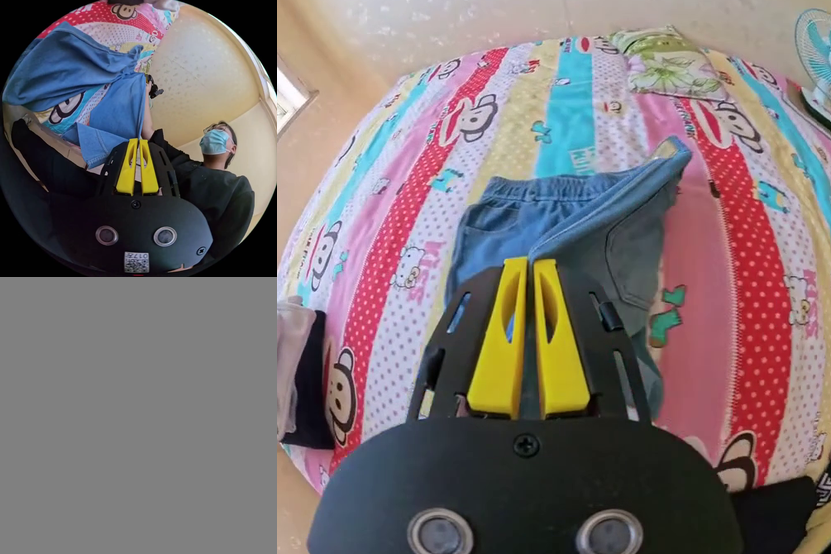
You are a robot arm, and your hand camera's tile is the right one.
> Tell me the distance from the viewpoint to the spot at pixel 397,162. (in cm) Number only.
49.6
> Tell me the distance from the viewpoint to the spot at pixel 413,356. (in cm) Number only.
31.7
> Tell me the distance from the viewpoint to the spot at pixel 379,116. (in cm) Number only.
64.1
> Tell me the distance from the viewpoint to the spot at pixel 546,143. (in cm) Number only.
43.4
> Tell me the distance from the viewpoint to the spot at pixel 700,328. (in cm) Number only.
28.5
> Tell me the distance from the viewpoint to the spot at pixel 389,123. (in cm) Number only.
59.7
